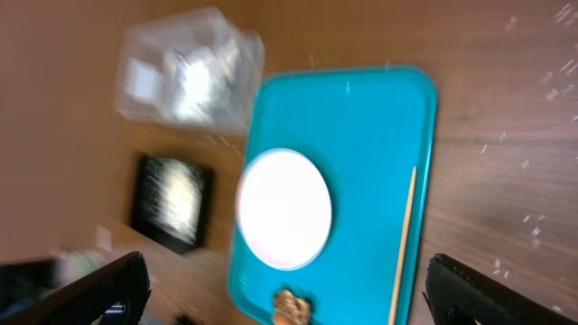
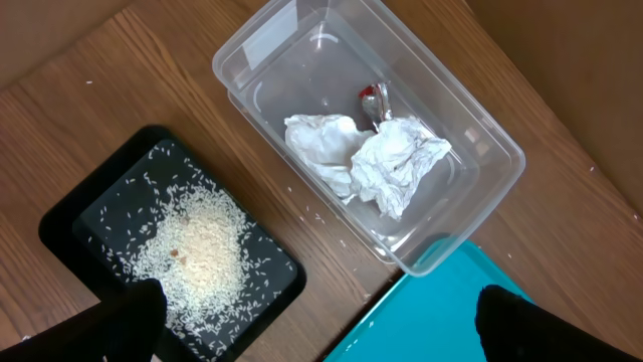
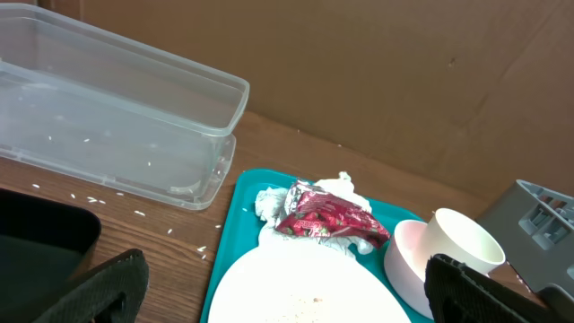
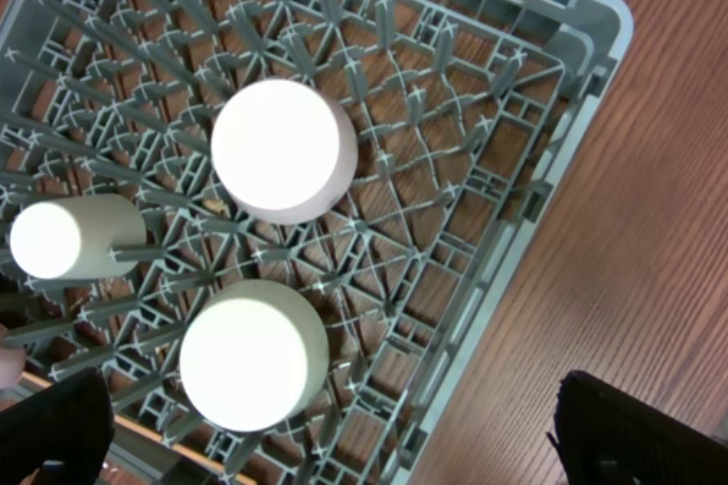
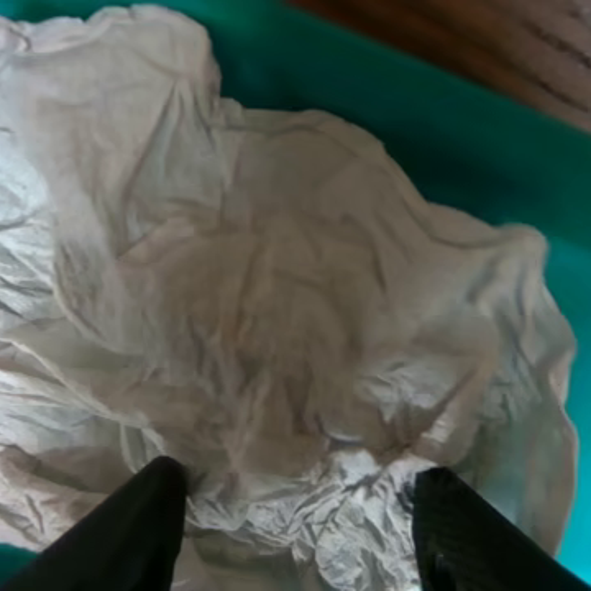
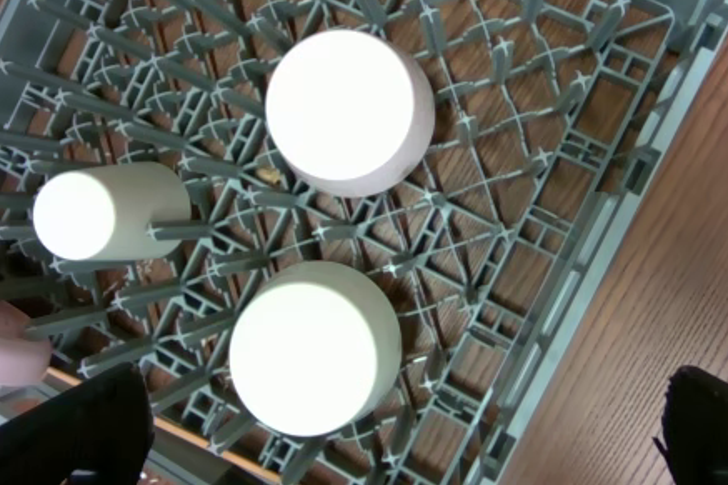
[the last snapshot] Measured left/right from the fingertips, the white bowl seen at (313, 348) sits 5.9 cm left.
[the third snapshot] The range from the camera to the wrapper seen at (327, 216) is 33.5 cm.
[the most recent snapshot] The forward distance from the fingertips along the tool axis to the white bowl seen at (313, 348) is 19.9 cm.
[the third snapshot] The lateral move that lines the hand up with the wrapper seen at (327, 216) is 4.5 cm right.
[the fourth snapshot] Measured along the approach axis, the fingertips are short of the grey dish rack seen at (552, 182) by 22.9 cm.
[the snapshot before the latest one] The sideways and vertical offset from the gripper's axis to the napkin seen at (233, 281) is 0.9 cm left and 3.9 cm up.
